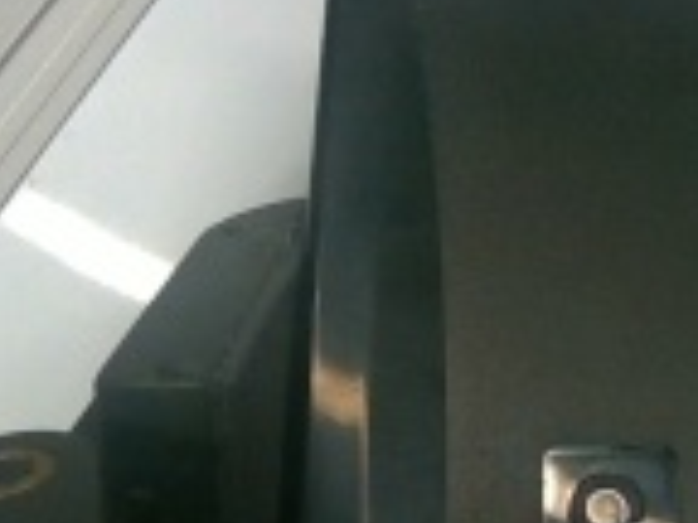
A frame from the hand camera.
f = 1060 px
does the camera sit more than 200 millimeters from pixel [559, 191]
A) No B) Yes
A) No
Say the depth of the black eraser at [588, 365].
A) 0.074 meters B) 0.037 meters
A) 0.074 meters
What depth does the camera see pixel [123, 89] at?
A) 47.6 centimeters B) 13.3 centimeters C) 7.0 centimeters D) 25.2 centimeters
B) 13.3 centimeters
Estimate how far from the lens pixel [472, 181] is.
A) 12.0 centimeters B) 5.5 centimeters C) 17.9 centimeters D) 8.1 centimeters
D) 8.1 centimeters
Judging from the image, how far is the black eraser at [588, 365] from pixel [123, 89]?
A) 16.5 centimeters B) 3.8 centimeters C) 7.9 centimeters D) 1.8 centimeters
C) 7.9 centimeters
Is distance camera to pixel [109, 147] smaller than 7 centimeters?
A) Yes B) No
B) No
